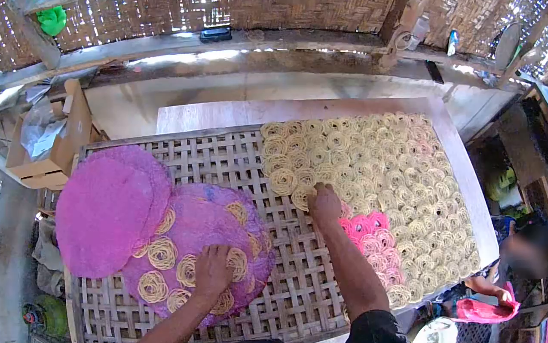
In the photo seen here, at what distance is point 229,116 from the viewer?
2.729 ft

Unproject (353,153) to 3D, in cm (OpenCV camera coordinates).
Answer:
(24.8, -5.5, 79.5)

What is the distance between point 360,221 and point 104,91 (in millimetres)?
954

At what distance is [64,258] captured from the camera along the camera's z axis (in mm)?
529

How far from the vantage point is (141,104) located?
0.886 metres

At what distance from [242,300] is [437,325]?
1201 millimetres

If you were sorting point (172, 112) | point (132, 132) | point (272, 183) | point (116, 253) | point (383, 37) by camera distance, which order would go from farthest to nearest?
1. point (132, 132)
2. point (383, 37)
3. point (172, 112)
4. point (272, 183)
5. point (116, 253)

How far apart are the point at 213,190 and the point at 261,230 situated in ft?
0.546

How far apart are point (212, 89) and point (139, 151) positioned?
348 mm

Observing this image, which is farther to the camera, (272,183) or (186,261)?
(272,183)

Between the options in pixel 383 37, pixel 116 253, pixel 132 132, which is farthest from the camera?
pixel 132 132

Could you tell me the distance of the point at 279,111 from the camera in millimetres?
865

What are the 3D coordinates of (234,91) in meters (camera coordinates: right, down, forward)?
(-0.144, -0.293, 0.938)

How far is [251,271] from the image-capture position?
2.010 ft

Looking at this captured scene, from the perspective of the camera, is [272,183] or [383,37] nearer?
[272,183]

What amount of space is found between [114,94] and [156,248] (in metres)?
0.592

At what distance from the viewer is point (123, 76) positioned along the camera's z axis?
765 mm

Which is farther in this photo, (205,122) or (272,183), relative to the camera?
(205,122)

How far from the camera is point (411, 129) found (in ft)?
2.801

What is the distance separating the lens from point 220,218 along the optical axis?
0.653m

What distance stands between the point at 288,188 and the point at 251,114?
28.2 cm

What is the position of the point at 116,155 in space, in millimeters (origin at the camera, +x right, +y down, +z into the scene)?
(-468, -42, 683)

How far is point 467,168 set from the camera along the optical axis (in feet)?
2.821
